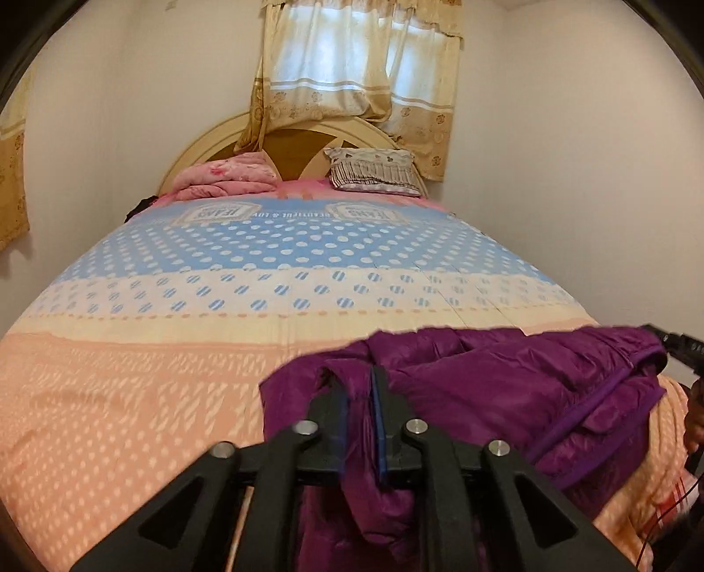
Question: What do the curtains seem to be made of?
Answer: Thin fabric

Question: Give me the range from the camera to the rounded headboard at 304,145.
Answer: 57.9in or so.

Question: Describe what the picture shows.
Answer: A black gripper holds part of a purple padded garment at the foot of a bed with a patterned blue, white and peach cover, with pillows and bedding by a rounded headboard under a curtained window.

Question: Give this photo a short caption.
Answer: Gripper working in a bedroom

